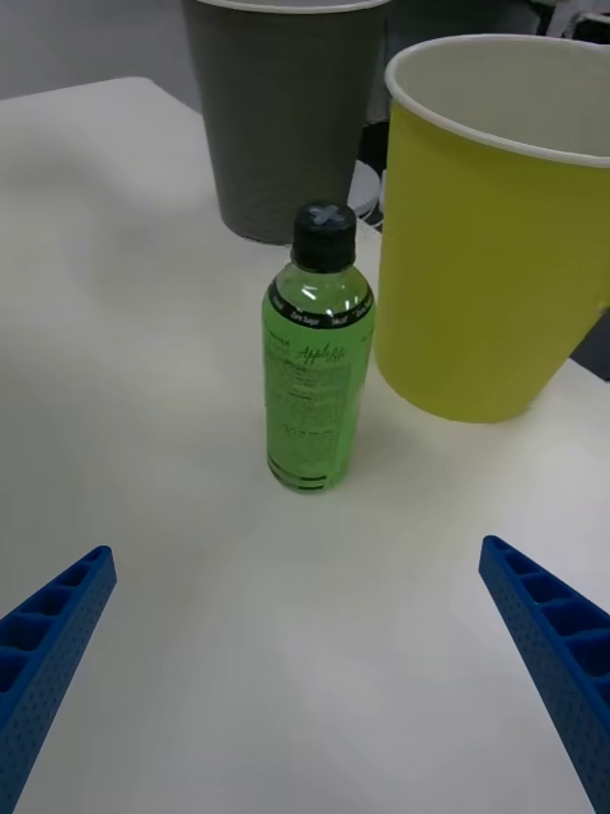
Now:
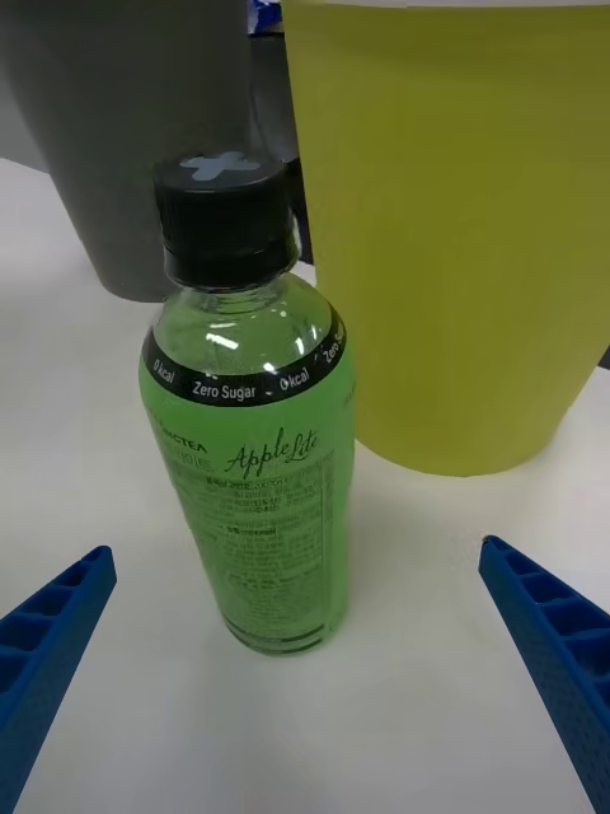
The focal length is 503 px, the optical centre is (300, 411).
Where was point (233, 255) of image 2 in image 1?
[323, 256]
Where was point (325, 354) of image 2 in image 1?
[357, 311]
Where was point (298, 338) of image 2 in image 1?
[347, 301]
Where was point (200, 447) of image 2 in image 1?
[286, 343]
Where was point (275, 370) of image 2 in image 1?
[331, 314]
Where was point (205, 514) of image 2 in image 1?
[278, 382]
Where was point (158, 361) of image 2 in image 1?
[276, 297]
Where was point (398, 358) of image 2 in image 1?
[419, 324]
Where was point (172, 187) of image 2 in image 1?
[303, 221]
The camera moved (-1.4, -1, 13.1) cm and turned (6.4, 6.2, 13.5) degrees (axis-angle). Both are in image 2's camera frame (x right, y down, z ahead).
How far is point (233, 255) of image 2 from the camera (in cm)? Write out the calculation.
In image 1: (323, 256)
Lens distortion: small
Corrected for the turn = (323, 256) rotated by (-6.4, -6.2, -13.5) degrees = (240, 320)
Shift in y = 320 - 255 = 65 px
Pixels from centre = 320 - 411 = -91 px
Depth = (focal length * move down - pixels from centre * move ahead) / shift = (503 * (-1) - (-91) * 13.1) / 65 = (-503 - (-1192.1)) / 65 = 689.1 / 65 = 10.6 cm
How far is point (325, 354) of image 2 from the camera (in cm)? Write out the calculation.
In image 1: (357, 311)
Lens distortion: small
Corrected for the turn = (357, 311) rotated by (-6.4, -6.2, -13.5) degrees = (284, 364)
Shift in x = 284 - 325 = -41 px
Pixels from centre = 284 - 300 = -16 px
Depth = (focal length * move right - pixels from centre * move ahead) / shift = (503 * (-1.4) - (-16) * 13.1) / (-41) = (-704.2 - (-209.6)) / (-41) = -494.6 / (-41) = 12.1 cm
